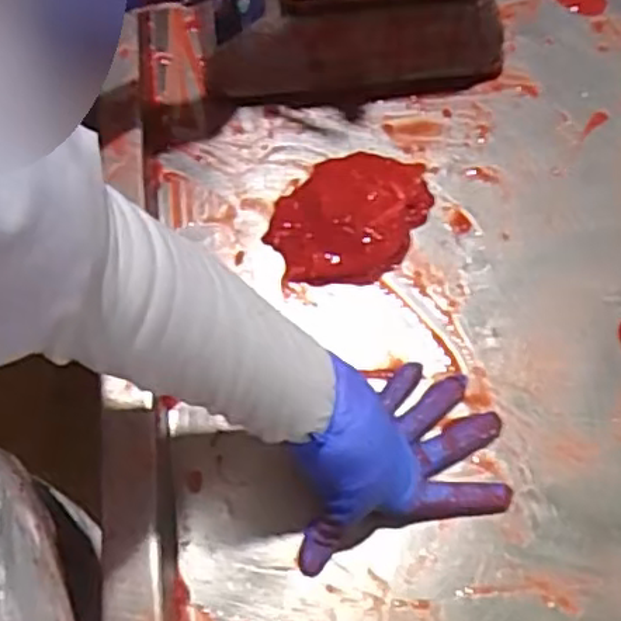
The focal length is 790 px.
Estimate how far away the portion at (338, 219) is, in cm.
68.4
